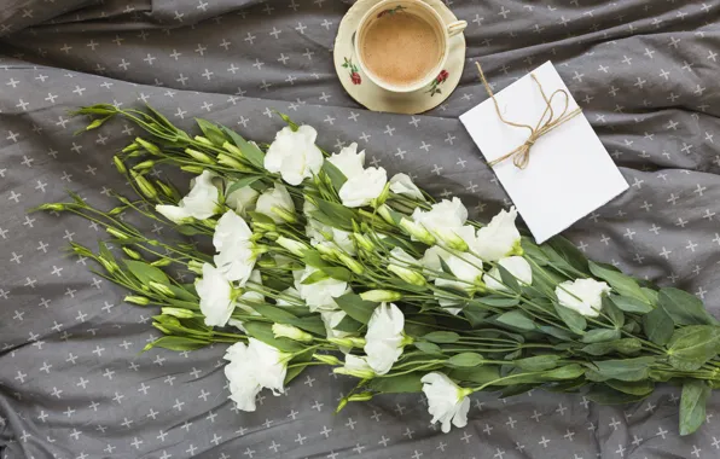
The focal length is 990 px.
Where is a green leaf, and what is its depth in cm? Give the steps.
Position in the image: (622, 369)
Endpoints: (588, 367), (649, 367)
Size in pixels = 649 - 588 = 61 px
Physical size: about 6.1 cm
Distance = focal length * physical size / size in pixels = 990 * 6.1 / 61 = 99.0 cm
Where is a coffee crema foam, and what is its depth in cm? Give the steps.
Position in the image: (400, 48)
Endpoints: (363, 45), (440, 52)
Size in pixels = sqrt((440 - 363)^2 + (52 - 45)^2) = 77 px
Physical size: about 8.4 cm
Distance = focal length * physical size / size in pixels = 990 * 8.4 / 77 = 108.0 cm
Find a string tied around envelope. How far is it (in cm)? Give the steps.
Position in the image: (539, 127)
Endpoints: (489, 164), (564, 89)
Size in pixels = sqrt((564 - 489)^2 + (164 - 89)^2) = 106 px
Physical size: about 11.7 cm
Distance = focal length * physical size / size in pixels = 990 * 11.7 / 106 = 109.3 cm
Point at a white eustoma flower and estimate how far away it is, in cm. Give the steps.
Position in the image: (233, 248)
Endpoints: (228, 211), (241, 284)
Size in pixels = sqrt((241 - 228)^2 + (284 - 211)^2) = 74 px
Physical size: about 7.5 cm
Distance = focal length * physical size / size in pixels = 990 * 7.5 / 74 = 100.3 cm
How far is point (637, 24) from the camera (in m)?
1.09
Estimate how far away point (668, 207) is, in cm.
108.6
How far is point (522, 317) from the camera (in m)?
0.99
